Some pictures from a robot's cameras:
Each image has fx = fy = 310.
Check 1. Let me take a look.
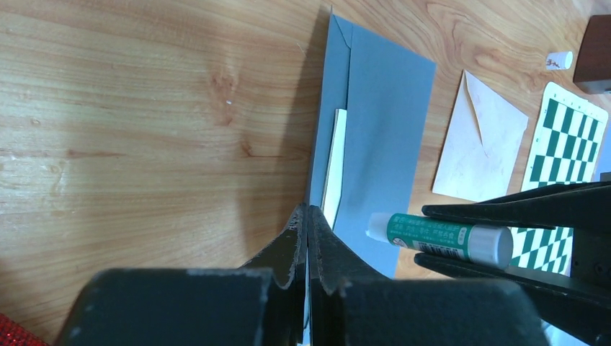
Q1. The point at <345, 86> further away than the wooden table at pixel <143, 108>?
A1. Yes

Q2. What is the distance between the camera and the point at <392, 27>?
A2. About 21.3 cm.

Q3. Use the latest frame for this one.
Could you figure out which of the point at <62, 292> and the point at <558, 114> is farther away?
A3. Farther: the point at <558, 114>

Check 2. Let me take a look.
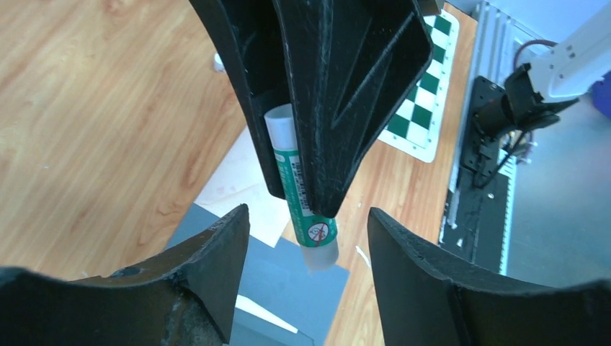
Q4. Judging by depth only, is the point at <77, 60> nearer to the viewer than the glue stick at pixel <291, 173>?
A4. No

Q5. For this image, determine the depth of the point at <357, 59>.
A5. It's roughly 11.1 cm from the lens.

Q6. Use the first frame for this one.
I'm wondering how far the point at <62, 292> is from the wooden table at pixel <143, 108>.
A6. Around 8.6 cm.

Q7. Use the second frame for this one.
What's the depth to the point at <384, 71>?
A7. Around 12.1 cm.

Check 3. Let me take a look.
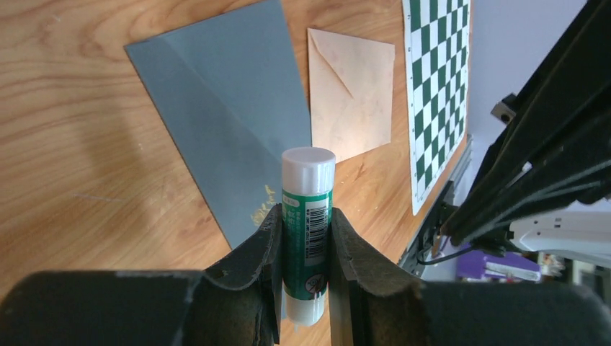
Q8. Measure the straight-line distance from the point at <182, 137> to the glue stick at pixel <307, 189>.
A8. It's about 9.3 cm.

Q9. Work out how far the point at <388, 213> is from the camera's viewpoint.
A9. Approximately 42.3 cm.

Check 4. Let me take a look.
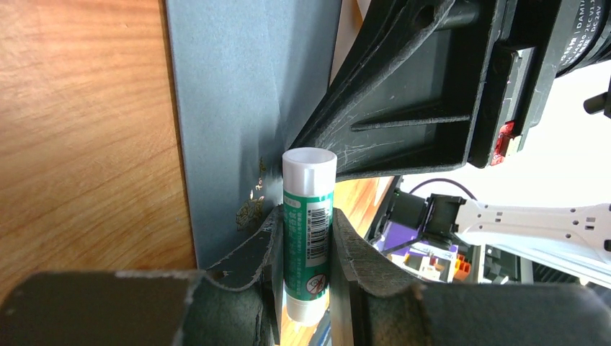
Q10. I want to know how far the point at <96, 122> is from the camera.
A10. The camera is 6.1 cm from the point at <96, 122>.

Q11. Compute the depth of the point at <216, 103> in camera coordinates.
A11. 8.9 cm.

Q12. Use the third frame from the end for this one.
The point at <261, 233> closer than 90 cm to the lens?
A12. Yes

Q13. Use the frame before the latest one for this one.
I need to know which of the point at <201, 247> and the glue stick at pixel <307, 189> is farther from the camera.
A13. the point at <201, 247>

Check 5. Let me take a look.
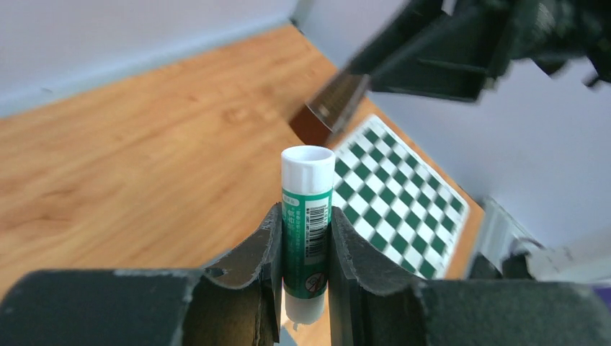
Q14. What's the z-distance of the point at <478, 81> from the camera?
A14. Roughly 22.3 cm.

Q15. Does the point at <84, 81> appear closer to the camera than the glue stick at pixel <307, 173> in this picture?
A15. No

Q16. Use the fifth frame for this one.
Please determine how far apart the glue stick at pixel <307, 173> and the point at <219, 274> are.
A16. Approximately 4.5 cm.

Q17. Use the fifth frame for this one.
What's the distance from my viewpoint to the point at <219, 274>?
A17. Roughly 7.3 cm.

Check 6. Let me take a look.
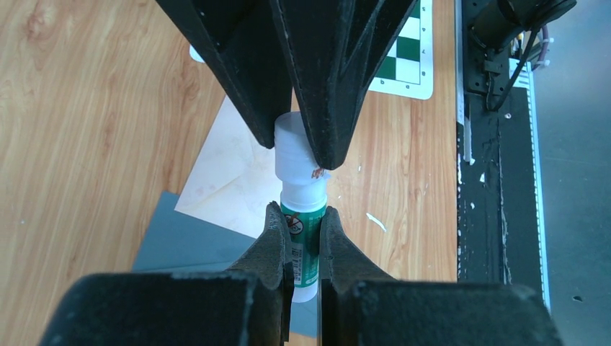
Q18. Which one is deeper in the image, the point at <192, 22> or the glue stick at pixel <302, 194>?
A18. The glue stick at pixel <302, 194>, by depth.

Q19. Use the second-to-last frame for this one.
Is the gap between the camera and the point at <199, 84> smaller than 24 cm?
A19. No

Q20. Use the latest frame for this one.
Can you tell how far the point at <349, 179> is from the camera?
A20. About 39.7 cm from the camera.

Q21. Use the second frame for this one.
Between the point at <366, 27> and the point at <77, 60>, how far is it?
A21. My estimate is 41.8 cm.

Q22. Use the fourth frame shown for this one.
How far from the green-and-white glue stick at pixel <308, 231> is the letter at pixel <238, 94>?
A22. It comes to 5.4 cm.

